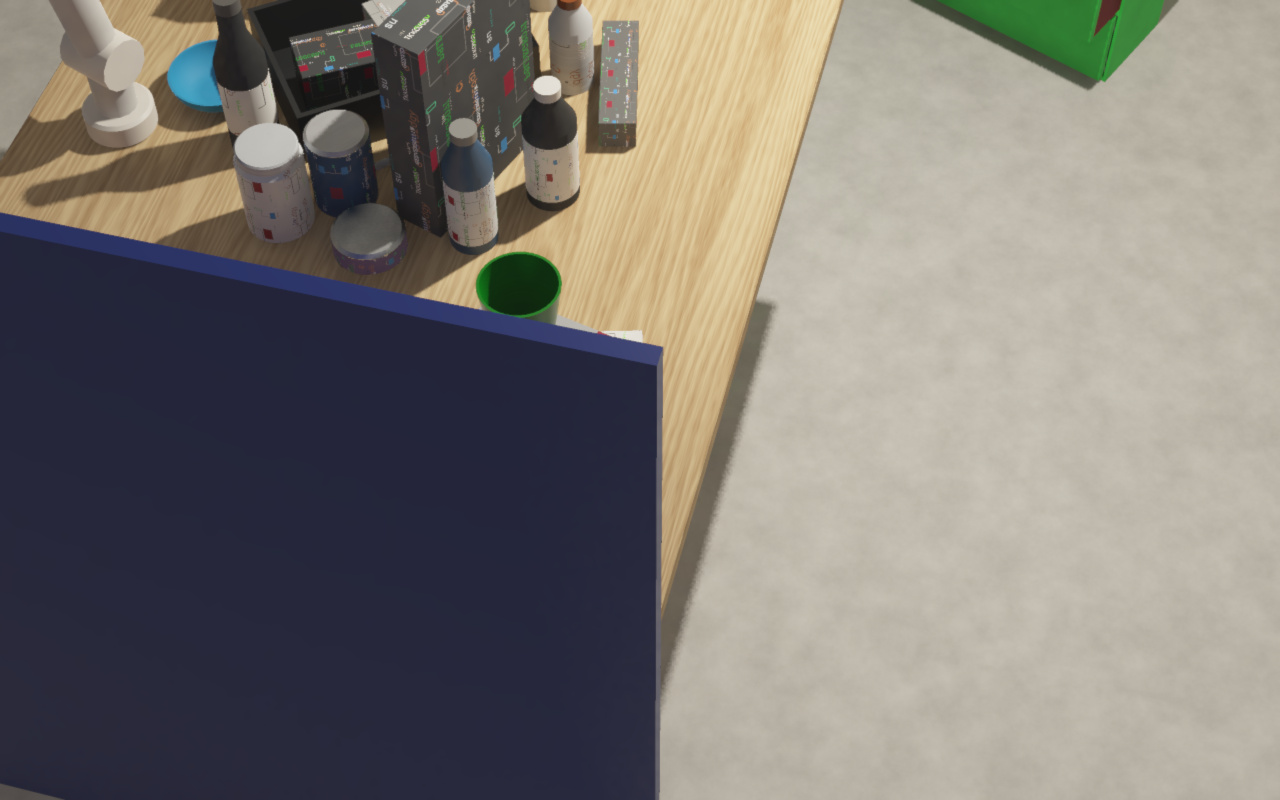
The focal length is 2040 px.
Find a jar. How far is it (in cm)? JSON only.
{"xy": [273, 183], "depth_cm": 224.7}
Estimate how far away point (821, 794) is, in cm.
272.2
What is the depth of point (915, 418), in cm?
309.3
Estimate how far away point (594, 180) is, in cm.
238.8
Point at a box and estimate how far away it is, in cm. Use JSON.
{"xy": [618, 83], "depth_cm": 242.8}
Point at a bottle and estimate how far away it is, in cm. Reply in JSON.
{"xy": [469, 191], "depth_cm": 223.5}
